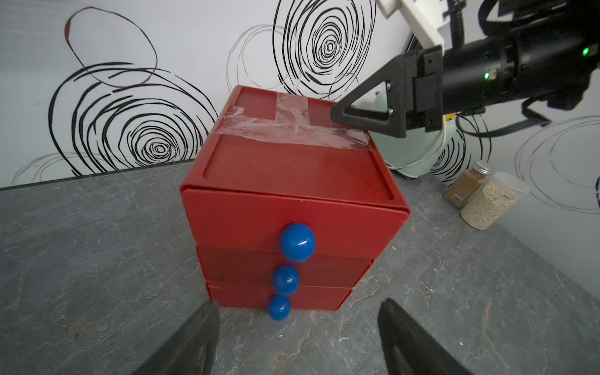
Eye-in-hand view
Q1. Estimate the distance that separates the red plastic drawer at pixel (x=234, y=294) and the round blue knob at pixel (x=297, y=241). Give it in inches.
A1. Around 6.4 in, point to point.

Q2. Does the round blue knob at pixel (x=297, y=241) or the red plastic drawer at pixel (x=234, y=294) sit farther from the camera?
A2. Farther: the red plastic drawer

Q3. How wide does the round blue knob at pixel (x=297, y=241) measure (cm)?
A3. It measures about 2.9 cm.

